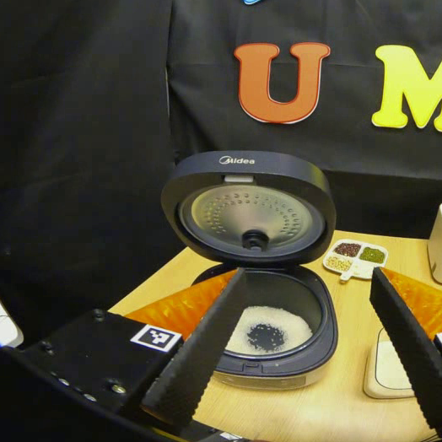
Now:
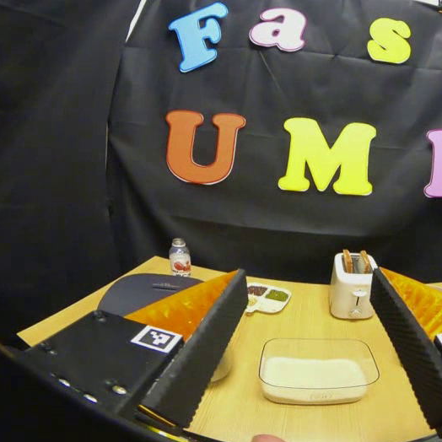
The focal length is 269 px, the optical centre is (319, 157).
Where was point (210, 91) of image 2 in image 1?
[284, 21]
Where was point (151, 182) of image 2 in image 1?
[222, 127]
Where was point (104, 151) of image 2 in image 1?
[165, 99]
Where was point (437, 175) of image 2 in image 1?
out of view
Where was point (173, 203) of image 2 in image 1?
[249, 148]
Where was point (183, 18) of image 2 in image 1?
out of view
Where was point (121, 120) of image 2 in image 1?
[182, 63]
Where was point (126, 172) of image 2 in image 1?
[192, 119]
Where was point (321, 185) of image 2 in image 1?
[421, 122]
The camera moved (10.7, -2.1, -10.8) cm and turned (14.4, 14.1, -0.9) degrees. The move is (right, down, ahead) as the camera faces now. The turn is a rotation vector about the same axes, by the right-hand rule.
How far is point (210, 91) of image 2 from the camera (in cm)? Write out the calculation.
In image 1: (284, 21)
Lens distortion: too large to triangulate
Estimated depth ≈ 93.0 cm
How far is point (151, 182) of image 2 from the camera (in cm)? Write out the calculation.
In image 1: (222, 127)
Lens distortion: too large to triangulate
Estimated depth ≈ 86.7 cm
